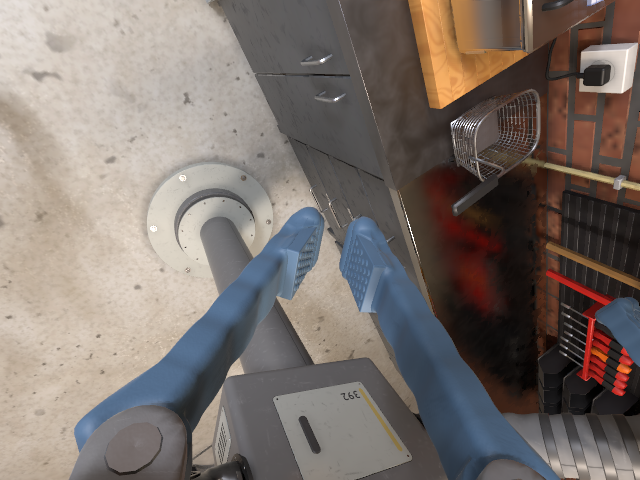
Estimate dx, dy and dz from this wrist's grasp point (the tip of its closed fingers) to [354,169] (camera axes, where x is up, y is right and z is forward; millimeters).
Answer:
(203, 93, 794)

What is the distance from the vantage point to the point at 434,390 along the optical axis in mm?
97

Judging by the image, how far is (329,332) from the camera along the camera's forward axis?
2147 mm

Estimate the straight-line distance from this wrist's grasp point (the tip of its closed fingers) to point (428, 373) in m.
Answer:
0.089

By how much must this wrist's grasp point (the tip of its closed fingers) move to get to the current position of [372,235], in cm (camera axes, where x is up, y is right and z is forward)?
(0.2, 1.8, -1.9)

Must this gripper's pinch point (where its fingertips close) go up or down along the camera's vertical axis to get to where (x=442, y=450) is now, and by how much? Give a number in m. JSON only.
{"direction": "down", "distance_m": 0.058}

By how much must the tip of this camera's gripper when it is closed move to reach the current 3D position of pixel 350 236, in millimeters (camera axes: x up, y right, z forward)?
(2, 8, -13)

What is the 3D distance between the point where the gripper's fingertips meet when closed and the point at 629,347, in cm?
33.9

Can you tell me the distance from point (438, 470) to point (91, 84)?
57.26 inches

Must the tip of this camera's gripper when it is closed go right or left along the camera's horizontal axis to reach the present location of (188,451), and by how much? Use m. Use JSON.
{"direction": "left", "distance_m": 0.034}

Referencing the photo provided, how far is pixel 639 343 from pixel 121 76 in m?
1.476

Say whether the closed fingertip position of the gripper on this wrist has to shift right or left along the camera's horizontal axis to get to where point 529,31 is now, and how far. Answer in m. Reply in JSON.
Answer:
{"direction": "right", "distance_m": 0.295}

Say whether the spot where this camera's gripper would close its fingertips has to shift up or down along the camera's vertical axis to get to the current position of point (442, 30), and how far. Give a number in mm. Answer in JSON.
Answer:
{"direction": "up", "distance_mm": 373}

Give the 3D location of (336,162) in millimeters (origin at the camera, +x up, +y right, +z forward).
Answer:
(246, 52, 1071)

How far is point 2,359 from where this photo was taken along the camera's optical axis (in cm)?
139.4

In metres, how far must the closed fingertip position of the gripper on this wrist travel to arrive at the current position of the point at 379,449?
0.475

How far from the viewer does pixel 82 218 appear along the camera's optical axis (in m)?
1.306

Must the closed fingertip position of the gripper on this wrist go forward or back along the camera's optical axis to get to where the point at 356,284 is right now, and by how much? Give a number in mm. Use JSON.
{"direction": "back", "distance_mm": 24}

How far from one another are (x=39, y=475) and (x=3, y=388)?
23.63 inches

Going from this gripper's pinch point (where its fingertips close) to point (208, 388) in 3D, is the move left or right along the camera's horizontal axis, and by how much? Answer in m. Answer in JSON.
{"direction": "left", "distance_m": 0.036}
